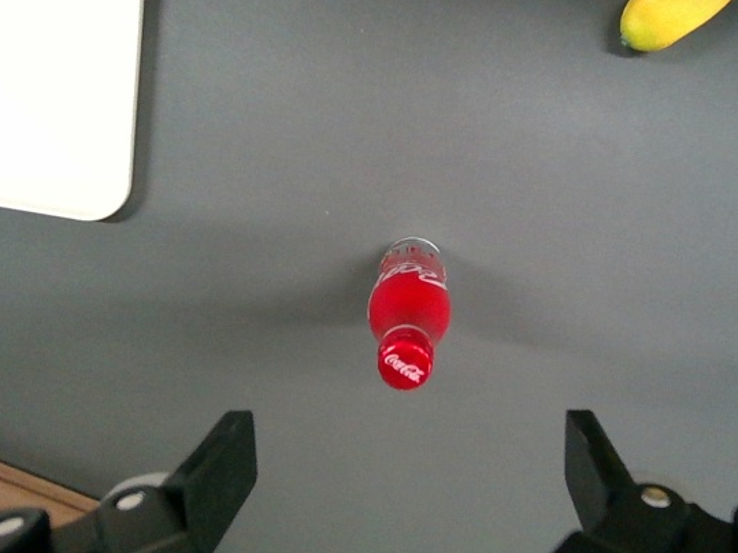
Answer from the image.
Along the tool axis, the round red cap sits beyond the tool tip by 9.7 centimetres.
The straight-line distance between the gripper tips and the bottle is 14.2 centimetres.
